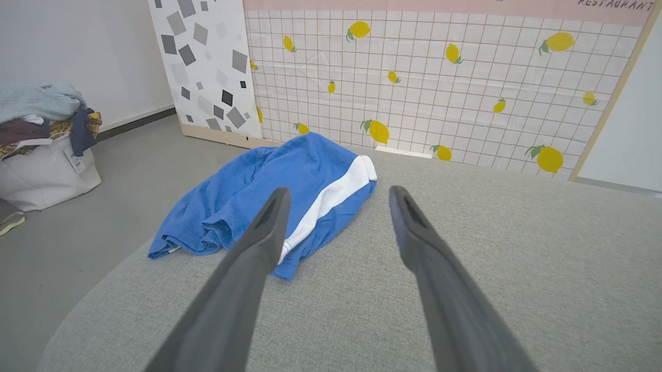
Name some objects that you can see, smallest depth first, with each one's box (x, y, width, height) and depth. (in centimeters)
- blue cloth: [148, 132, 229, 148]; 32.3 cm
- lemon print backdrop board: [244, 0, 408, 180]; 75.7 cm
- blue cloth: [70, 107, 27, 50]; 94.4 cm

